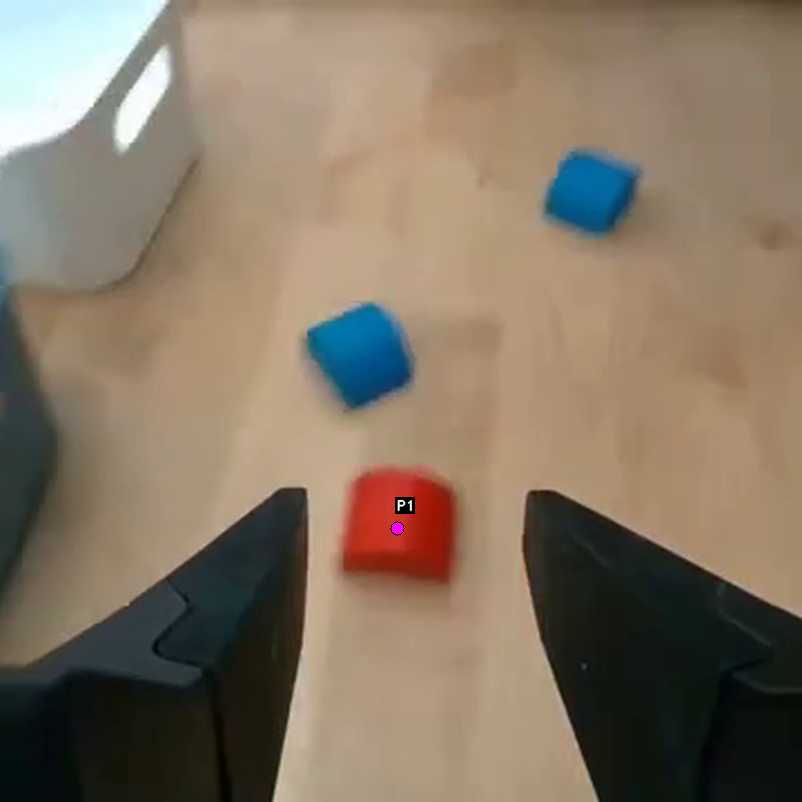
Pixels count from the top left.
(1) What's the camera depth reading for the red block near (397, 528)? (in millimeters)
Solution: Approx. 226 millimeters
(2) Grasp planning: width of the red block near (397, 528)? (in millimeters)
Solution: Approx. 35 millimeters
